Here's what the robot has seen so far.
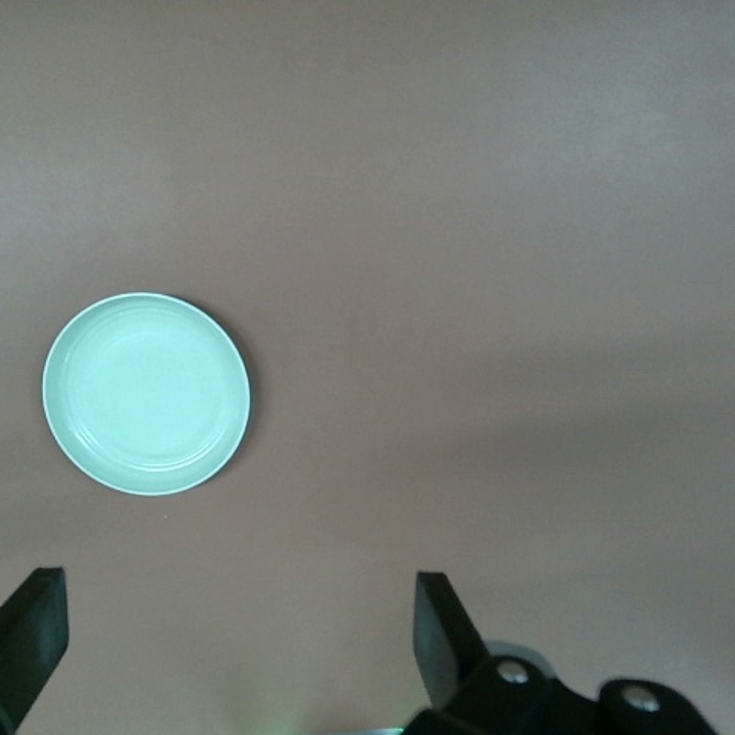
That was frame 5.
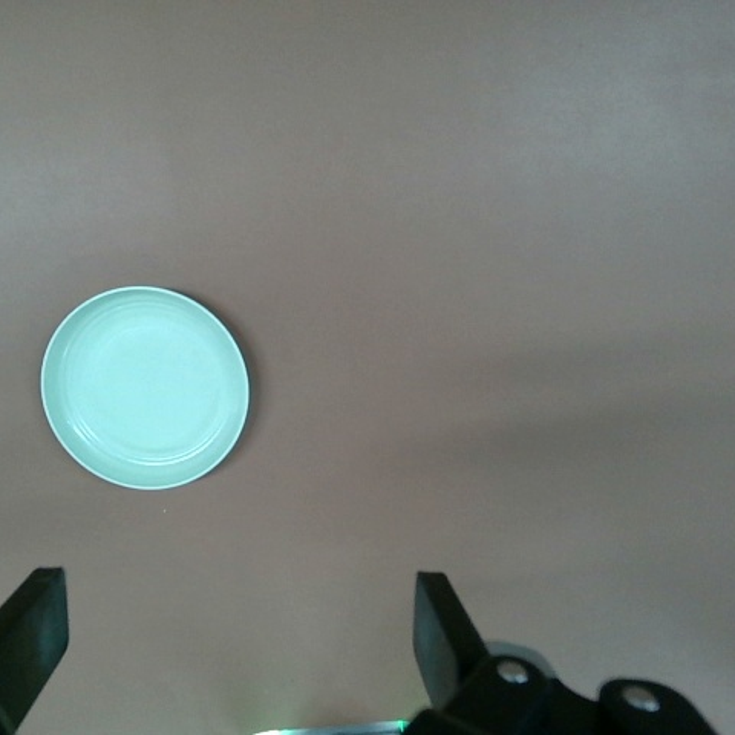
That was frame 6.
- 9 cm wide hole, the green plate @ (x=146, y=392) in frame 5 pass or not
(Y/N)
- N
